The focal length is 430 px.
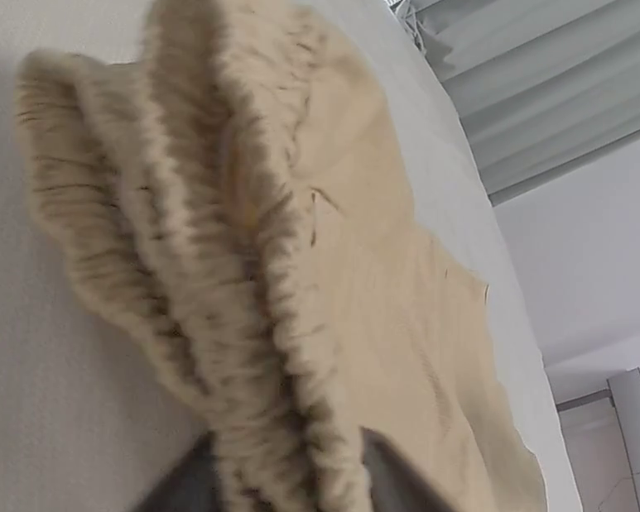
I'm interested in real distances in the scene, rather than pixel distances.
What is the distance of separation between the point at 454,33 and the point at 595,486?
2465 millimetres

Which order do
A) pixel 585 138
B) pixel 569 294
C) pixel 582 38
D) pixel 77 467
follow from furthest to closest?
pixel 569 294 → pixel 585 138 → pixel 582 38 → pixel 77 467

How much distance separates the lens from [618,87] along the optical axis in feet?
5.028

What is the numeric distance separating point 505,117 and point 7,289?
1.883 metres

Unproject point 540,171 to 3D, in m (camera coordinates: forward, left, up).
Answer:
(1.991, -1.098, 0.399)

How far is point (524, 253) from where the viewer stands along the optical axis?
2.143m

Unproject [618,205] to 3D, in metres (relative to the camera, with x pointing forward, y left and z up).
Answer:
(1.907, -1.491, 0.219)

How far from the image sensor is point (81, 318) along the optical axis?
106mm

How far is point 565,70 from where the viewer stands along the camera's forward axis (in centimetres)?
148.7

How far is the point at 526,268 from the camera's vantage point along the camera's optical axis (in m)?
2.134

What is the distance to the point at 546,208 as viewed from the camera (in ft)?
6.843

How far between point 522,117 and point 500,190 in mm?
524

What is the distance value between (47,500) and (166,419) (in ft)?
0.137

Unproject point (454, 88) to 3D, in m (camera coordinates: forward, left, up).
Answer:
(1.563, -0.530, 0.639)

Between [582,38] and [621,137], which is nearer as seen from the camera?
[582,38]

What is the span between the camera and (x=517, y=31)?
1306mm

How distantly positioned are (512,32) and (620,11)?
0.439 meters

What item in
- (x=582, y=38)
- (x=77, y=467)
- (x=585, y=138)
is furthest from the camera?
(x=585, y=138)

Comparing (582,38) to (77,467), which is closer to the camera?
(77,467)

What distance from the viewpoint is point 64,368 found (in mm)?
97

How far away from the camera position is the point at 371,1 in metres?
0.859

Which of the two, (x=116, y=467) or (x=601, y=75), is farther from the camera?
(x=601, y=75)

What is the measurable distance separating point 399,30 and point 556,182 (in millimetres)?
1412
